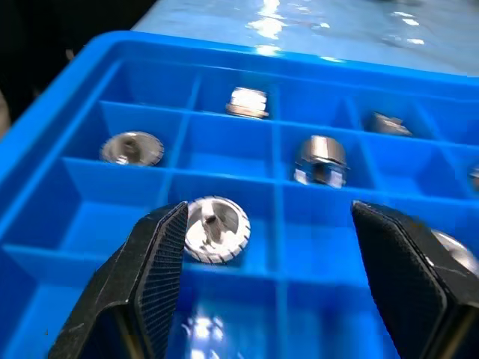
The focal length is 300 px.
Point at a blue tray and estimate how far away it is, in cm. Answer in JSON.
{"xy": [130, 82], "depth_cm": 19.7}
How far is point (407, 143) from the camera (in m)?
0.181
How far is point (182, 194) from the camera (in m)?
0.153
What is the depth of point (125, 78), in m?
0.194
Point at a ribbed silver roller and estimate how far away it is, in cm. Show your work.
Pixel: (135, 147)
Edges: (102, 148), (163, 148)
Apparent span = 163 - 102 = 61 px
Actual span: about 3.3 cm
Distance = focal length * actual span / apparent span = 300 * 3.3 / 61 = 16.2 cm
